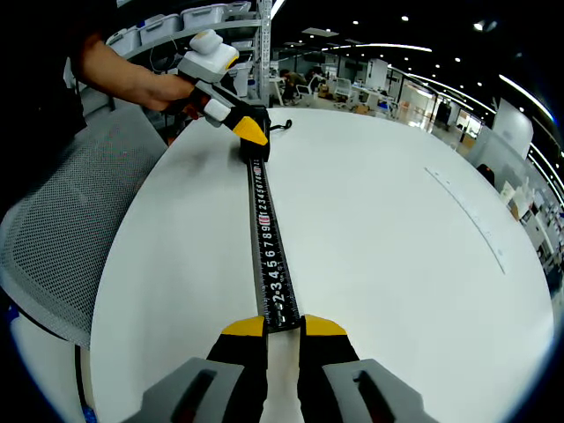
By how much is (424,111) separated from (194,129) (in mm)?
5592

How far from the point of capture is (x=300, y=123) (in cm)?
43.3

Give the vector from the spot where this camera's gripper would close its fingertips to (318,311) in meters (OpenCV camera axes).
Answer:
(0.022, 0.004, 0.005)

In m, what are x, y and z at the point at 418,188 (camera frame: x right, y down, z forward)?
(0.234, -0.065, 0.261)

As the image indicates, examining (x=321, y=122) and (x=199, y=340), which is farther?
(x=321, y=122)

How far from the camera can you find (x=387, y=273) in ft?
0.500

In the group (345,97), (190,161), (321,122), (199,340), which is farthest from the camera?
(345,97)

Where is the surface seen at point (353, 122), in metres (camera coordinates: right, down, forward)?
(0.223, -0.332, 0.504)

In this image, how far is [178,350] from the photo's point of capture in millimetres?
99

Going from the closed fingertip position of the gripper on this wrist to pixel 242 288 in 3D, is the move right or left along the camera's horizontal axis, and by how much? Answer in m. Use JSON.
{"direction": "left", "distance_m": 0.037}

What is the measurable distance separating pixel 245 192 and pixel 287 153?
123mm

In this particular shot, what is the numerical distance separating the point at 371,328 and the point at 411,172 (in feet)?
1.052

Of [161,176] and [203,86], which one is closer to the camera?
[203,86]

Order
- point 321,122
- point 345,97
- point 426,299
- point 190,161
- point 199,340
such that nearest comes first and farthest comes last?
point 199,340 → point 426,299 → point 190,161 → point 321,122 → point 345,97

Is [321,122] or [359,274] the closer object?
[359,274]

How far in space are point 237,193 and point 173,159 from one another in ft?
0.644

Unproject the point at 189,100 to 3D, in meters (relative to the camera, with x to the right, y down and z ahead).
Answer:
(-0.133, -0.177, 0.195)

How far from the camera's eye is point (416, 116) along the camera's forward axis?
342.2 centimetres

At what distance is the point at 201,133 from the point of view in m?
0.394

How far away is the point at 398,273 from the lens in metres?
0.152

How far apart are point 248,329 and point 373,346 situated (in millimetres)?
98

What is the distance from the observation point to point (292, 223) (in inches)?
7.51

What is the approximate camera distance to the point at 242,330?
8.2 cm

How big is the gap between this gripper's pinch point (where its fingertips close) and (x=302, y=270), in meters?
0.039

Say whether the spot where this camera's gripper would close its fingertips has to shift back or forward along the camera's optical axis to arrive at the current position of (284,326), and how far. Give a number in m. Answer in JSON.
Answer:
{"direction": "back", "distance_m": 0.019}

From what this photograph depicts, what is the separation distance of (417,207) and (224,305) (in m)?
0.274

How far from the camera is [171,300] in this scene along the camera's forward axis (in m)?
0.126
